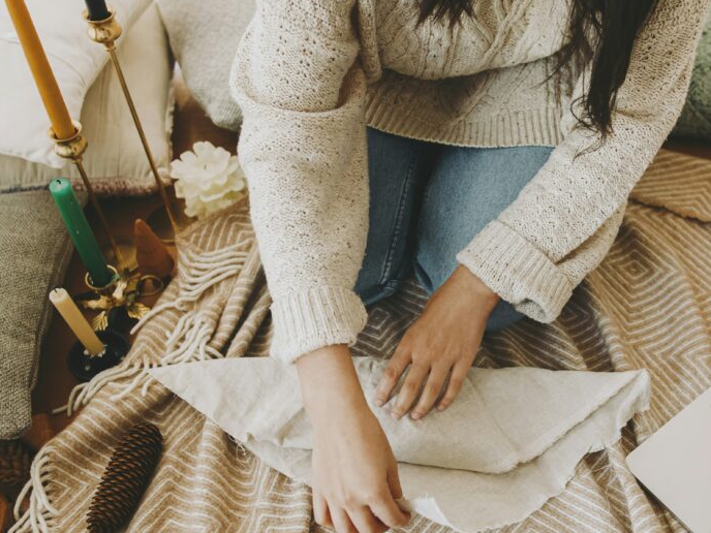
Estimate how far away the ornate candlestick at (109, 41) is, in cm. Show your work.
Edge pixels: (88, 20), (177, 232)
True size ≈ 27.0 cm
Size in the image = √((177 − 88)² + (232 − 20)²) = 230 px
Focal length ≈ 670 px
Distance = focal length × true size ÷ size in the image = 670 × 27.0 ÷ 230 = 78.7 cm
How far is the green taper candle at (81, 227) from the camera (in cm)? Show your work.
Edge pixels: (58, 179), (106, 287)
True size ≈ 15.3 cm
Size in the image = √((106 − 58)² + (287 − 179)²) = 118 px
Distance = focal length × true size ÷ size in the image = 670 × 15.3 ÷ 118 = 86.9 cm
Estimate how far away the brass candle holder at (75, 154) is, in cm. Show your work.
Edge pixels: (66, 121), (124, 267)
True size ≈ 19.1 cm
Size in the image = √((124 − 66)² + (267 − 121)²) = 157 px
Distance = focal length × true size ÷ size in the image = 670 × 19.1 ÷ 157 = 81.5 cm
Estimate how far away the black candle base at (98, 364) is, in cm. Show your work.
Edge pixels: (69, 369), (127, 337)
True size ≈ 8.9 cm
Size in the image = √((127 − 69)² + (369 − 337)²) = 66 px
Distance = focal length × true size ÷ size in the image = 670 × 8.9 ÷ 66 = 90.3 cm
